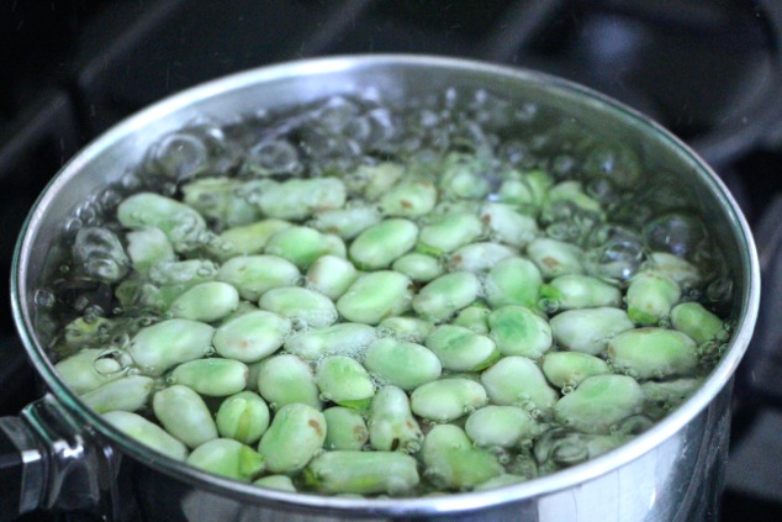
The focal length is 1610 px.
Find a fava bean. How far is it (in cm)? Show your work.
Pixel: (362, 473)
Opposite edges: (305, 473), (417, 473)
Apparent size = 417 − 305 = 112 px
Actual size ≈ 2.6 cm
Depth = focal length × actual size ÷ apparent size = 1610 × 2.6 ÷ 112 = 37.4 cm
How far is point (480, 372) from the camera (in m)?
0.412
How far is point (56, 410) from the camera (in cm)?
35.7
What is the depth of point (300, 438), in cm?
37.9
